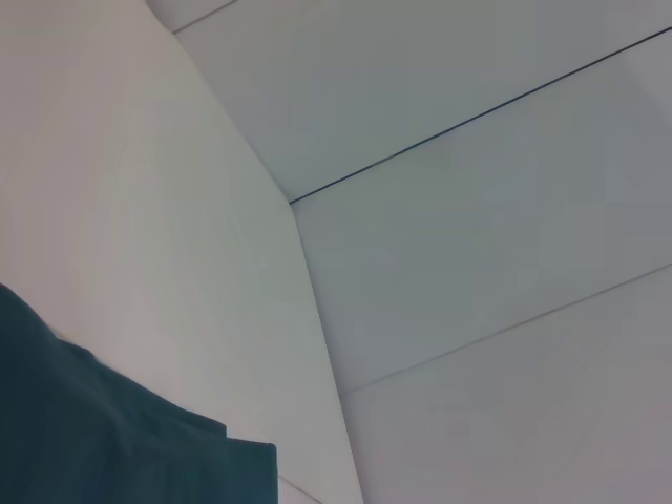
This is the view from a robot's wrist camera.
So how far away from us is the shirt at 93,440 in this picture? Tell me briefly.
Close to 31.3 cm.
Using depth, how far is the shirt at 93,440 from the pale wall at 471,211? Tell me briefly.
approx 80.0 cm
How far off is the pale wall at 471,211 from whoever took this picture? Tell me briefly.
101.8 cm, roughly.
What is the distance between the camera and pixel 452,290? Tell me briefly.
The camera is 95.8 cm from pixel 452,290.
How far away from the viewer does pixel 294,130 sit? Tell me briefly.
Looks like 104.3 cm.
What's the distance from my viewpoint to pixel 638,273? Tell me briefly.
Close to 86.5 cm.
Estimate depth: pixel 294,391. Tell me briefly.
Estimated at 74.6 cm.
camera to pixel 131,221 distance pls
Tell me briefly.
52.2 cm.
